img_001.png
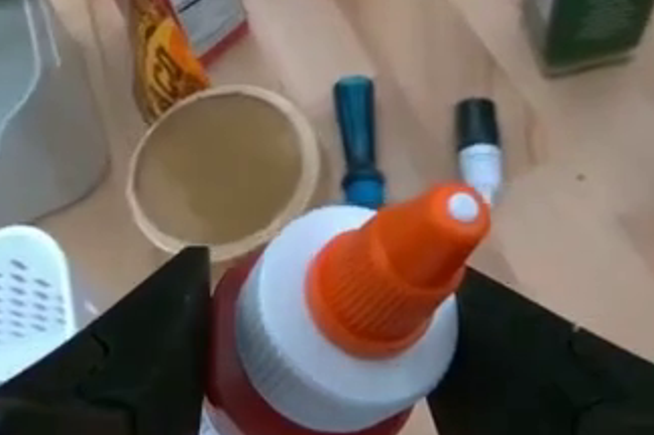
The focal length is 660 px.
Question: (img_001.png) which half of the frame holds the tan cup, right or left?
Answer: left

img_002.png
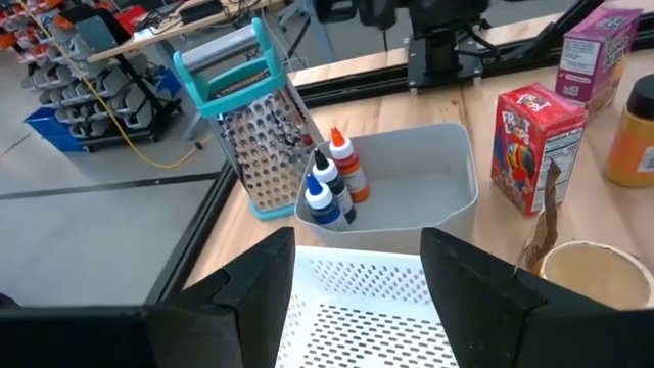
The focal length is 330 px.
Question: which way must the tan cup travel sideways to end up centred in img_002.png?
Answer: left

